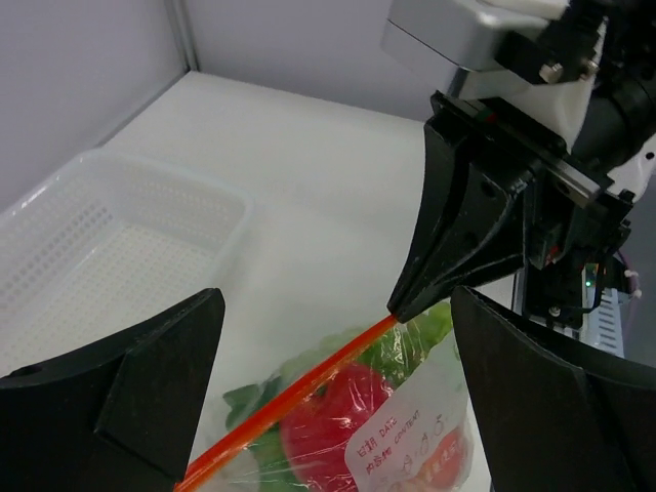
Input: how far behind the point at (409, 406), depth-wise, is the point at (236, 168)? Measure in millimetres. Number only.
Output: 427
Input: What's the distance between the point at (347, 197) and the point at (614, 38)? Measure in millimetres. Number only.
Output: 466
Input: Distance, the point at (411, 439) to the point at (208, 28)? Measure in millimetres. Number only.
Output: 855
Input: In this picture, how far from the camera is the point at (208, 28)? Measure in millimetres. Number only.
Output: 808
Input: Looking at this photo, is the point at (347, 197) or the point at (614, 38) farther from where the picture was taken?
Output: point at (347, 197)
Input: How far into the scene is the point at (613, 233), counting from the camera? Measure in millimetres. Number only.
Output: 432
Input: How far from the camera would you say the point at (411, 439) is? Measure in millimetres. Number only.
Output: 234
